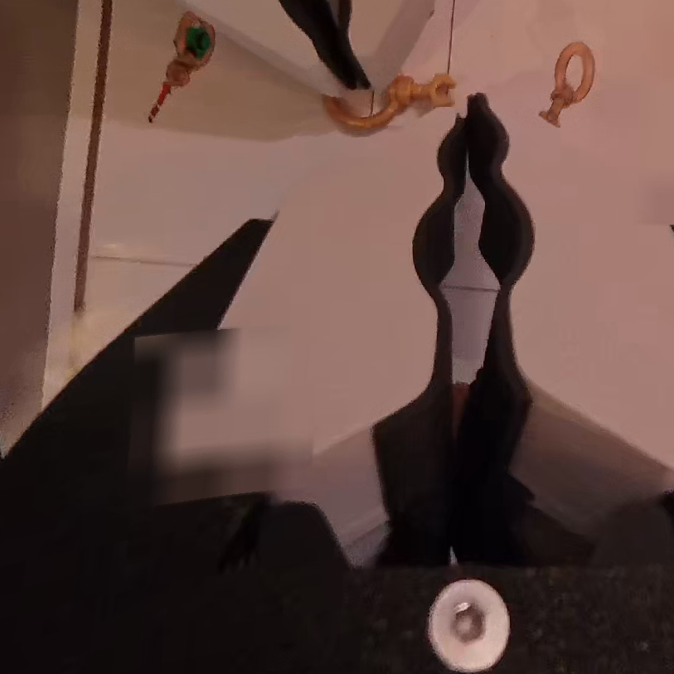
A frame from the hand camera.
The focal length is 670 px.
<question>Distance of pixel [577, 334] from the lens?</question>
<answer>about 3 inches</answer>
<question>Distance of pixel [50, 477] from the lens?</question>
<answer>about 3 inches</answer>
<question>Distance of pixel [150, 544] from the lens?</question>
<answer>about 3 inches</answer>
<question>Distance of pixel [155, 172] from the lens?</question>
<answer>about 6 inches</answer>
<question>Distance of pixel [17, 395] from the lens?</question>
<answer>about 7 inches</answer>
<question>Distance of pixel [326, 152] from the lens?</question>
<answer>about 6 inches</answer>
